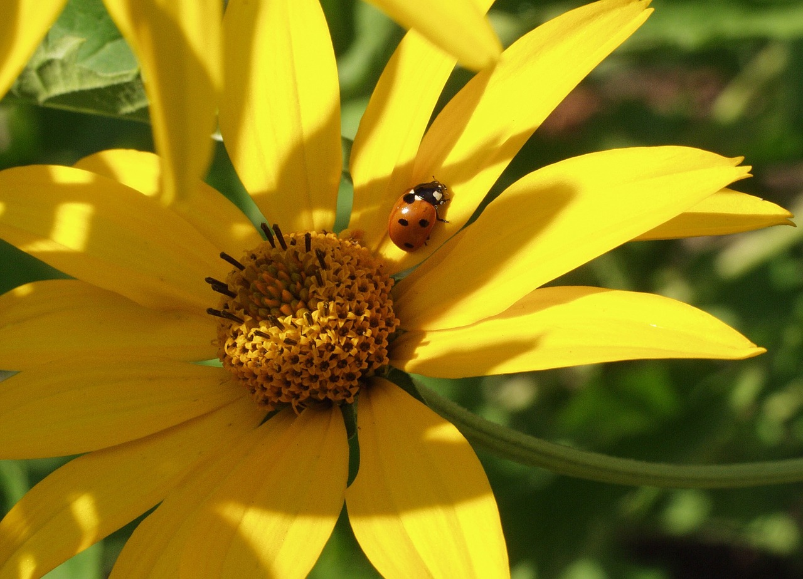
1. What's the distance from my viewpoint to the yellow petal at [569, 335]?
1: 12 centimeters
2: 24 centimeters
1: 12 centimeters
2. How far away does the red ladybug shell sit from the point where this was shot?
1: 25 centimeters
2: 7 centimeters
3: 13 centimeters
3: 13 centimeters
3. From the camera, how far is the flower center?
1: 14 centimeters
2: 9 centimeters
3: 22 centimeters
1: 14 centimeters
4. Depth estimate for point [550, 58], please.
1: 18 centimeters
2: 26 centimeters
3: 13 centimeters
3: 13 centimeters
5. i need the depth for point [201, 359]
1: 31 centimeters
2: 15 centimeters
2: 15 centimeters
